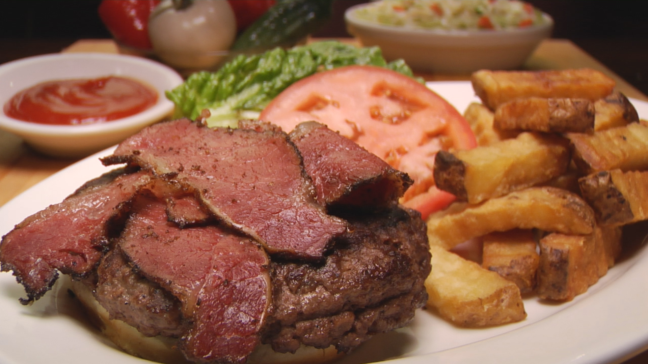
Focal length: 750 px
> Which is farther from the spot the photo was taken from, the pastrami slice with peppered edge at pixel <240, 181> or the tomato slice at pixel <380, 122>?
the tomato slice
> what depth is the romaine lettuce at pixel <266, 80> at
Roughly is fine.
0.41 meters
> Depth comparison between the hand-cut french fry at pixel <512, 216> and the burger bun bottom at pixel <169, 345>: which is farther?
the hand-cut french fry
> Before I go further, how long is the tomato slice at pixel <380, 122>? Roughly is fine.
0.09 meters
